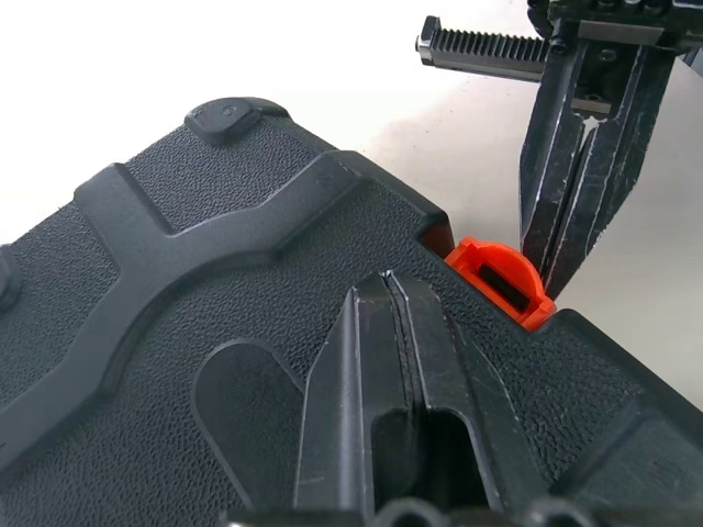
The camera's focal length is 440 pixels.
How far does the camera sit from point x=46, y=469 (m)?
0.104 m
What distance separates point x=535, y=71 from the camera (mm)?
139 mm
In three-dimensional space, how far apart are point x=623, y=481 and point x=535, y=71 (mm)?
119 mm
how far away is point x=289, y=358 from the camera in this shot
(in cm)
10.5 cm
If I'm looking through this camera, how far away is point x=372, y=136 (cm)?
20.7 cm
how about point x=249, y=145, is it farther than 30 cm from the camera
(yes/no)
No
